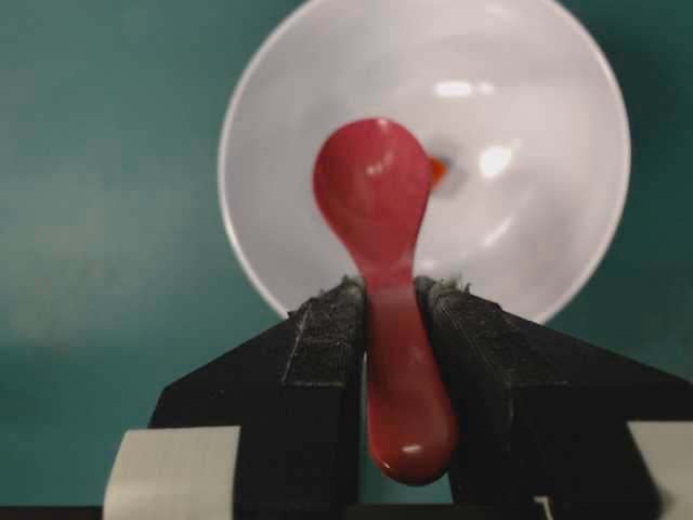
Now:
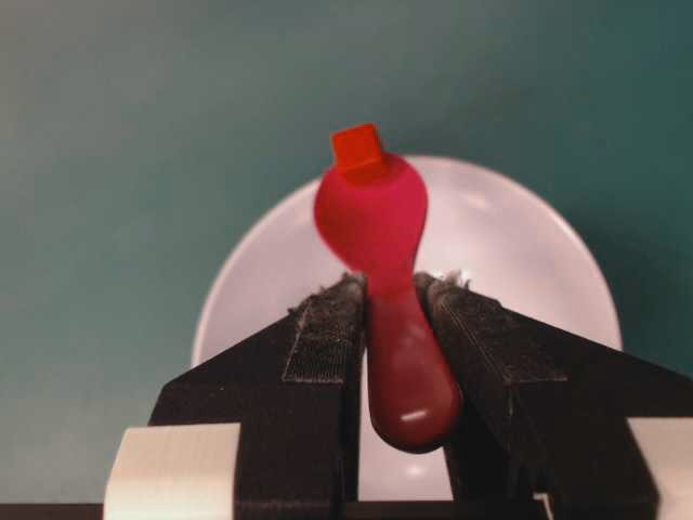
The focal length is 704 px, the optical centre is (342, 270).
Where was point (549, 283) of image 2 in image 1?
[566, 103]
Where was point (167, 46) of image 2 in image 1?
out of view
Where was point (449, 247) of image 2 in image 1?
[467, 58]
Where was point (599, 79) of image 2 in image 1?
out of view
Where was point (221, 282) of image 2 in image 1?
[238, 93]
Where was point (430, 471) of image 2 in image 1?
[436, 275]
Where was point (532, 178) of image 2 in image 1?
out of view
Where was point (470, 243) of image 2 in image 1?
[489, 55]
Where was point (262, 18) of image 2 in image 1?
out of view
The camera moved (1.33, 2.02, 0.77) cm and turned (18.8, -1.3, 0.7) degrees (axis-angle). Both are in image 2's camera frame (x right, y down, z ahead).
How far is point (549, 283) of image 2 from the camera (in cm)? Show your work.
In image 1: (566, 103)
Lens distortion: small
Without the rotation = (566, 103) rotated by (-18.8, 1.3, -0.7) degrees = (578, 334)
Shift in y = 334 - 283 = 51 px
Pixels from centre = 334 - 270 = 64 px
Depth = (focal length * move down - pixels from centre * move ahead) / shift = (704 * 2.02 - 64 * 0.77) / 51 = (1422.08 - 49.28) / 51 = 1372.8 / 51 = 26.9 cm
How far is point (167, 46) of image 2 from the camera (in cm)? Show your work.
In image 1: out of view, so can't triangulate
Depth: about 44.7 cm
